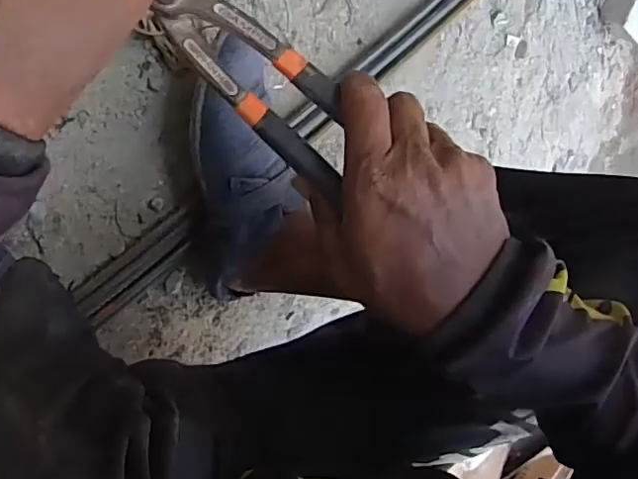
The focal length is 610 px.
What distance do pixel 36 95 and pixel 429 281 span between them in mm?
189

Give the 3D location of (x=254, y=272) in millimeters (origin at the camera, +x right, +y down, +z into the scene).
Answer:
(-64, 33, 612)

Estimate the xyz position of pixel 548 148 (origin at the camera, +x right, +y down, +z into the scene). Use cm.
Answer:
(44.3, -14.9, 109.2)

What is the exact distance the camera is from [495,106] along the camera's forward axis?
0.921 meters

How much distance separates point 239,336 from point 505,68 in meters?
0.569

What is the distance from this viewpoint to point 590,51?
1106 mm

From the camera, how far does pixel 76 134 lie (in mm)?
503

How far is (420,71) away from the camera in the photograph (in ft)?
2.507

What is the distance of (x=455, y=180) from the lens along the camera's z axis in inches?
11.10

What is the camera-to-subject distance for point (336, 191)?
30.2 centimetres

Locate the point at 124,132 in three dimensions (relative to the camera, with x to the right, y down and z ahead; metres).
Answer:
(-0.179, -0.098, 0.535)

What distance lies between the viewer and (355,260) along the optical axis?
29.5 cm

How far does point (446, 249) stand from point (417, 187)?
32mm

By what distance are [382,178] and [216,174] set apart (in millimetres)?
288

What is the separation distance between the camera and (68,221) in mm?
528

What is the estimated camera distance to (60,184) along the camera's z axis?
0.509 meters
